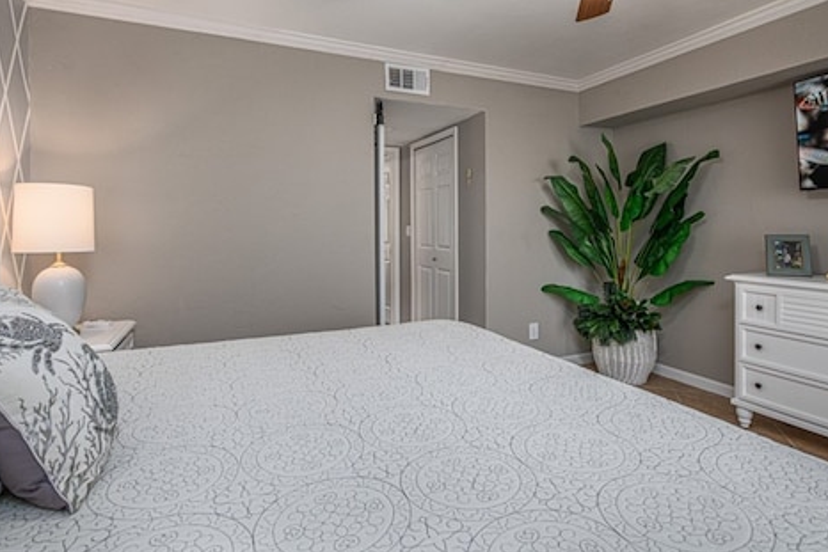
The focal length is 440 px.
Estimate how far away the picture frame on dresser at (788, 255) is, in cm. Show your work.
Edge pixels: (765, 255), (812, 255)
True size ≈ 26.0 cm
Apparent size = 812 - 765 = 47 px
Depth = focal length * true size / apparent size = 440 * 26.0 / 47 = 243.4 cm
